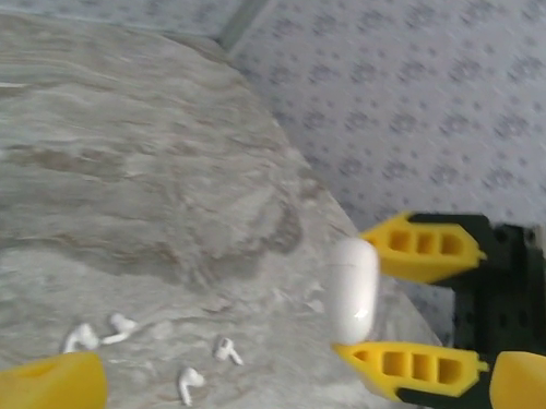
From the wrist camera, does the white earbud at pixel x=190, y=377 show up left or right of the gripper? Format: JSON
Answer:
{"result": "left"}
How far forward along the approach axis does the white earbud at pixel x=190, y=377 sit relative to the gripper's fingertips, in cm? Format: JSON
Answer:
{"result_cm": 22.1}
